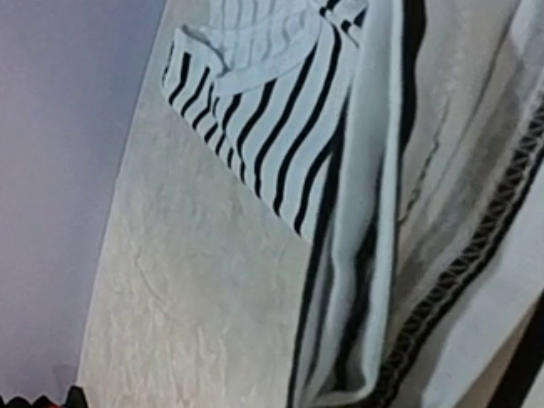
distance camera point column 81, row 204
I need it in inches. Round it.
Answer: 20 inches or so.
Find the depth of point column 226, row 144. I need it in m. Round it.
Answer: Depth: 0.31 metres.
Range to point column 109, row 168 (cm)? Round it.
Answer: The camera is 52 centimetres from point column 109, row 168.
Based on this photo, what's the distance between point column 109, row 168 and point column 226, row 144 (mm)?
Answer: Looks like 242 millimetres.
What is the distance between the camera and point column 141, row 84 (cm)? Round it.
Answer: Around 50 centimetres.
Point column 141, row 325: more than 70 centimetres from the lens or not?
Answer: no
